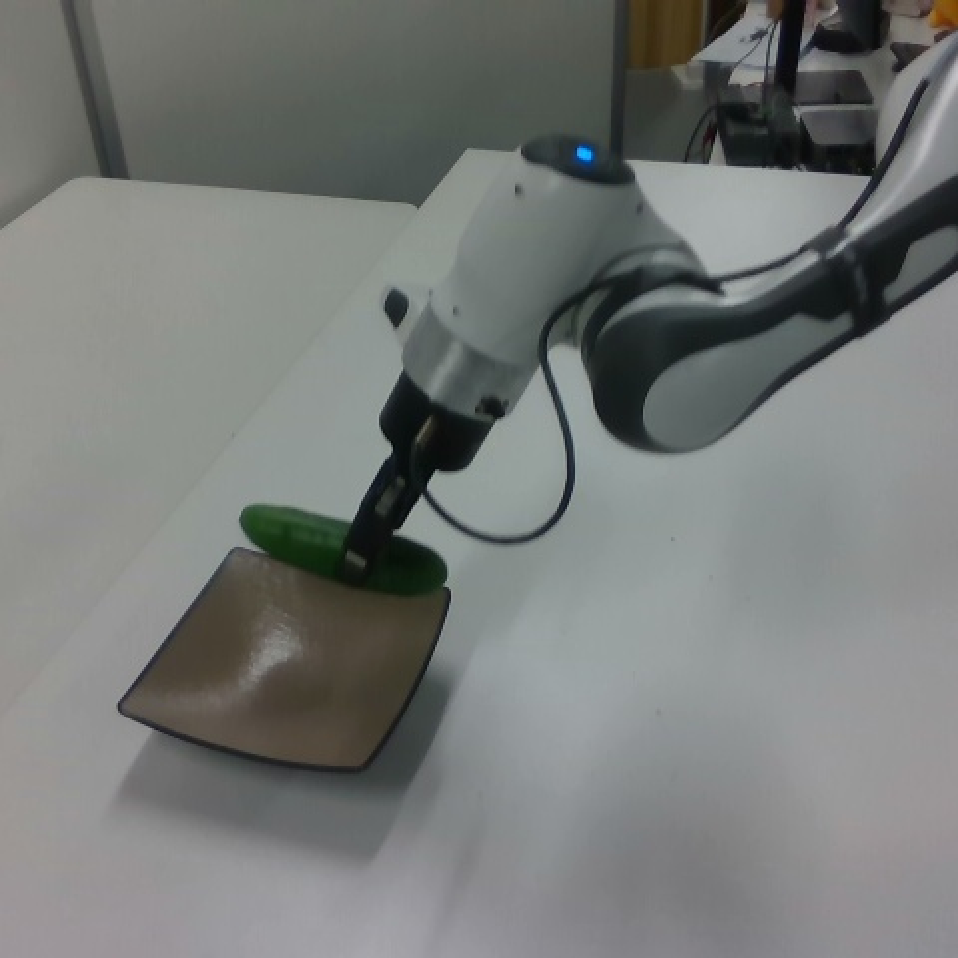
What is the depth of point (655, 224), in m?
0.77
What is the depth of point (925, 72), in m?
0.74
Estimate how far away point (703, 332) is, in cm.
70.8
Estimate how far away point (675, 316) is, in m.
0.72
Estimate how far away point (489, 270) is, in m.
0.76
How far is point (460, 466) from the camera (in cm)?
85.1
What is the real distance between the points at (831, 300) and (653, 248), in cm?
12.1
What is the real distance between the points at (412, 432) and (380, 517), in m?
0.06
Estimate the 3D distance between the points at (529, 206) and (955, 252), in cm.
25.0
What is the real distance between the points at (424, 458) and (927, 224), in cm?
34.4
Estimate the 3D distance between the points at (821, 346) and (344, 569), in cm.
37.3
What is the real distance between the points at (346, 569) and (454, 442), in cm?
14.1
